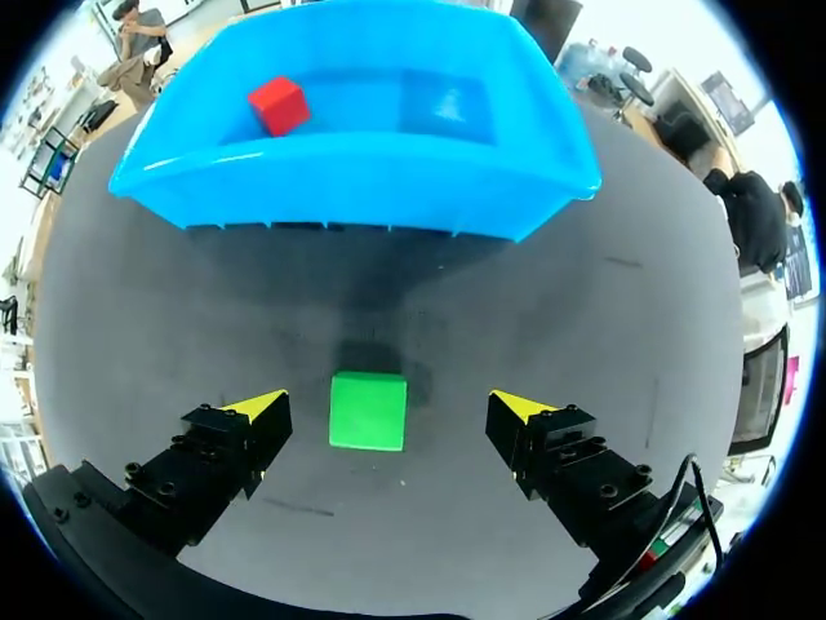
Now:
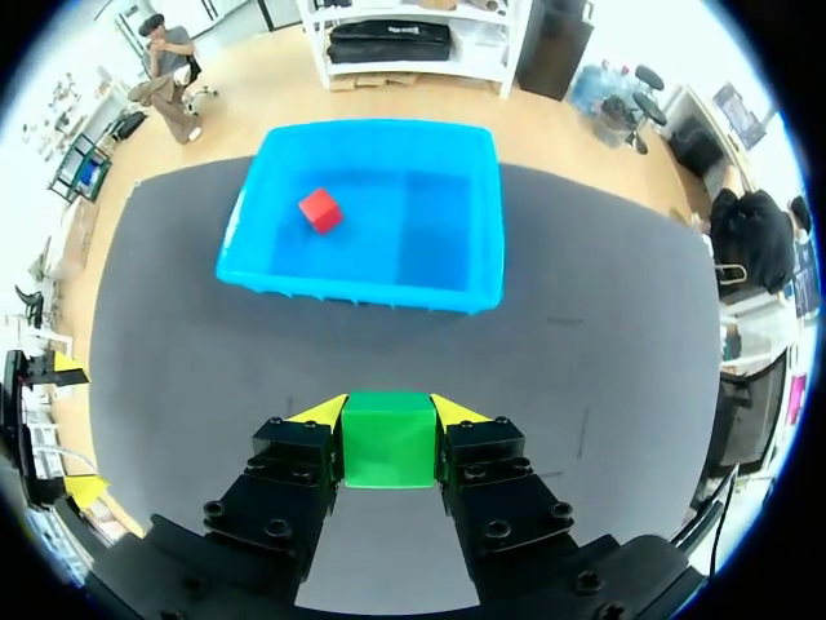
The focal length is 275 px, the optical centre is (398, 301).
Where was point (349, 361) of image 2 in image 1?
[314, 326]
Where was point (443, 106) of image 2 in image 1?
hidden
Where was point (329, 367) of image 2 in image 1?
[281, 340]
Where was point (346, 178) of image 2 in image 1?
[316, 78]
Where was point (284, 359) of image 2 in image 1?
[210, 331]
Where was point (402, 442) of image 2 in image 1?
moved
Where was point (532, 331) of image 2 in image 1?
[593, 271]
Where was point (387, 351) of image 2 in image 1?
[383, 305]
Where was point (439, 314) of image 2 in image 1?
[466, 240]
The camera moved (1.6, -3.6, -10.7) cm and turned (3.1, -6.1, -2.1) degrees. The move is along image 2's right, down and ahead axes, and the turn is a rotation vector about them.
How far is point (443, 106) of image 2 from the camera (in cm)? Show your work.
Match in image 1: hidden, so can't triangulate
Depth by eye ≈ 119.5 cm
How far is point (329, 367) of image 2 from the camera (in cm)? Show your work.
Match in image 1: (281, 340)
Lens distortion: too large to triangulate
Depth by eye ≈ 24.3 cm
